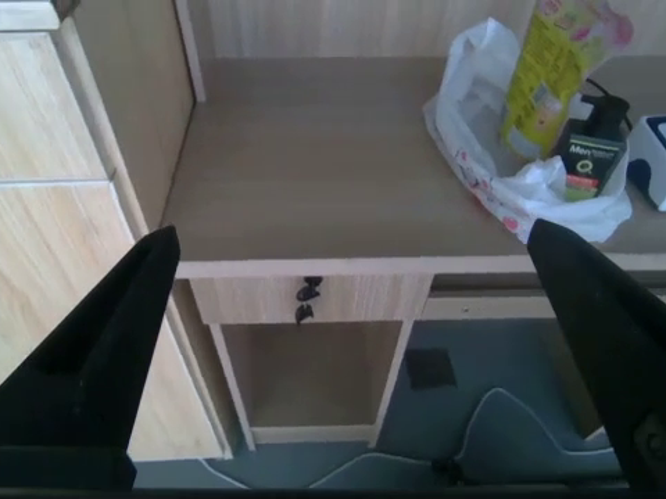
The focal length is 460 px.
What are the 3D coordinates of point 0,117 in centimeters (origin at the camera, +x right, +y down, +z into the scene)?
(-24.9, -9.9, 32.6)

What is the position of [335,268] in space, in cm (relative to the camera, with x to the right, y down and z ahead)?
(0.1, 2.0, 47.5)

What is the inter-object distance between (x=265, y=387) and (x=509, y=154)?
63.5 centimetres

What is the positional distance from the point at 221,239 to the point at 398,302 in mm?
226

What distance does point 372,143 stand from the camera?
23.54 inches

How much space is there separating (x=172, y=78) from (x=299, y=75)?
0.724 feet

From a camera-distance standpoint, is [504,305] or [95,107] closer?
[95,107]

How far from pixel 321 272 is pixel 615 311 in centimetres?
38.7

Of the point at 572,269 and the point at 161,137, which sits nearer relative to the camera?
the point at 572,269

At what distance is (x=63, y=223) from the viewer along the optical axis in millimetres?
405

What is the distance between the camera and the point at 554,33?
527 millimetres

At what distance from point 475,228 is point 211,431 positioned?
559 mm

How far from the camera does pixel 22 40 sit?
11.46 inches

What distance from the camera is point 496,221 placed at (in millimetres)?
518

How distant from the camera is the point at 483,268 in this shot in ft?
1.618

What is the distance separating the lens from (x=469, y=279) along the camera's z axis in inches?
22.25

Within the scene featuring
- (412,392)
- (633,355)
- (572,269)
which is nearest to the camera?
(633,355)

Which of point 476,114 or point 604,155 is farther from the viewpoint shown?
point 476,114

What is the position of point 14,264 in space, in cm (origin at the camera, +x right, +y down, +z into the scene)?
(-31.8, 1.5, 43.5)

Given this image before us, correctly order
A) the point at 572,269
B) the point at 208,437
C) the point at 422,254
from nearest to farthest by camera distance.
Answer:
the point at 572,269 → the point at 422,254 → the point at 208,437

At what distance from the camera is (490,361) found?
3.584 ft

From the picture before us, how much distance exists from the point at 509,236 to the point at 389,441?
2.071 ft

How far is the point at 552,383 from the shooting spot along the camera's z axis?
1.068 metres
